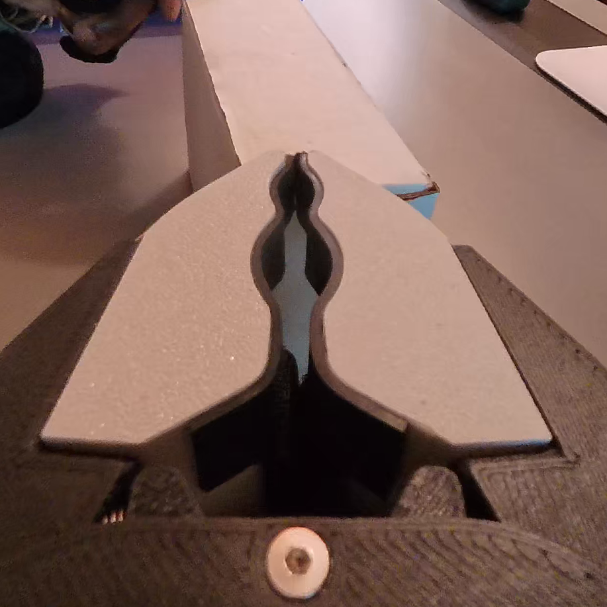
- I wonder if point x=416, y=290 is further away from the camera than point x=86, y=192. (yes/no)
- no
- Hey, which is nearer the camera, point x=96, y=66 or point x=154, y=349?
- point x=154, y=349
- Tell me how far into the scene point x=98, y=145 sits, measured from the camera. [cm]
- 30.6 cm
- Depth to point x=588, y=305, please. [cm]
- 26.5 cm
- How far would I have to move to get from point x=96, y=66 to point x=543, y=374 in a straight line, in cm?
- 38.6 cm
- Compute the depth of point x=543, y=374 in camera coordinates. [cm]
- 7.7 cm
